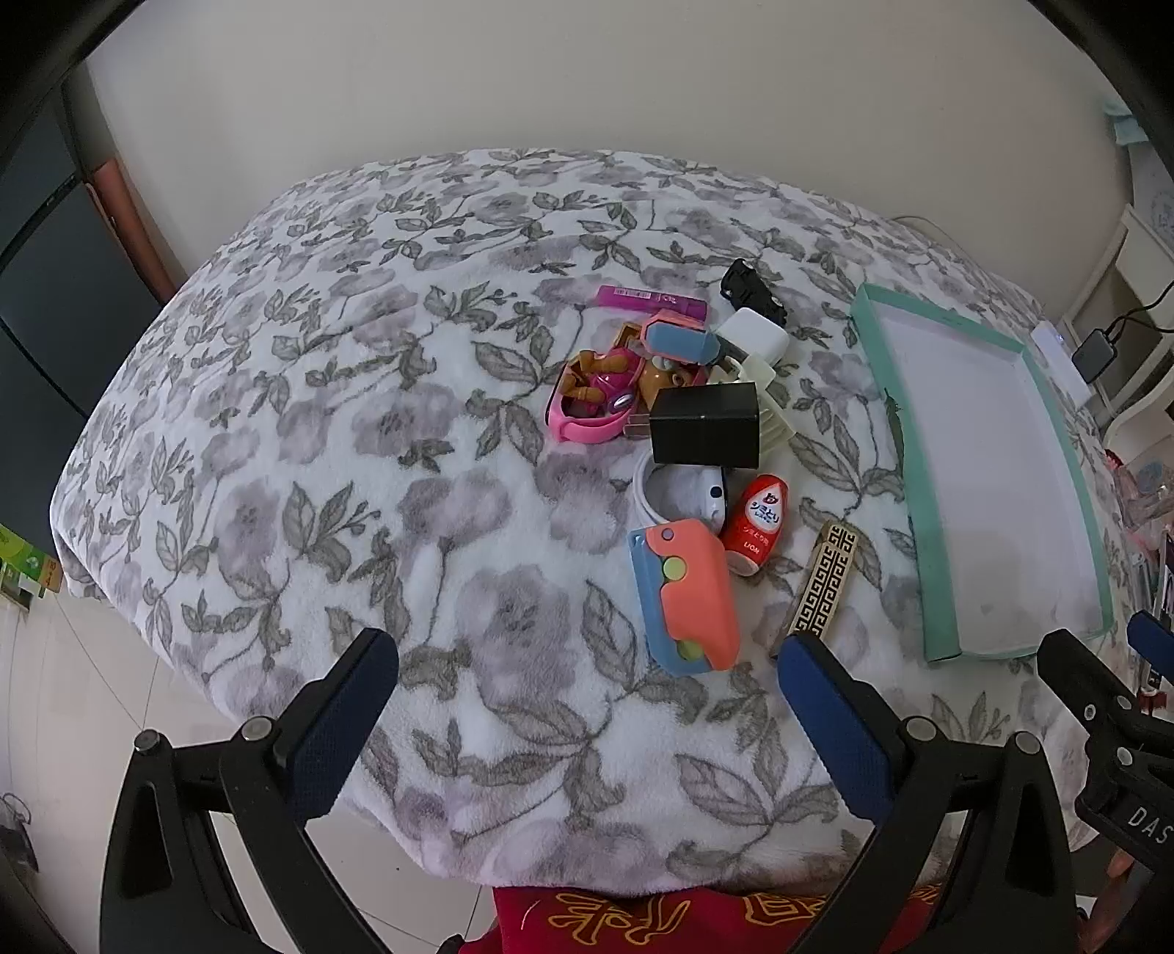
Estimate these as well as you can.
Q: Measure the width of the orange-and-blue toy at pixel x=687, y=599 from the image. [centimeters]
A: 4.0 centimeters or so.
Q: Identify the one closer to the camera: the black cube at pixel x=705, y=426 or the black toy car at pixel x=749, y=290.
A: That would be the black cube.
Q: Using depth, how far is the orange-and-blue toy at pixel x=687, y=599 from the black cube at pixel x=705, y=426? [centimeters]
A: Around 7.6 centimeters.
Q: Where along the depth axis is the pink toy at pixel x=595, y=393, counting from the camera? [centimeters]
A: 24.5 centimeters or so.
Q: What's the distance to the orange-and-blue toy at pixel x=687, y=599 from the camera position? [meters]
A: Somewhere near 0.186 meters.
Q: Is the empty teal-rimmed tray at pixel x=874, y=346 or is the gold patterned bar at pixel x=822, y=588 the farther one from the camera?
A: That would be the empty teal-rimmed tray.
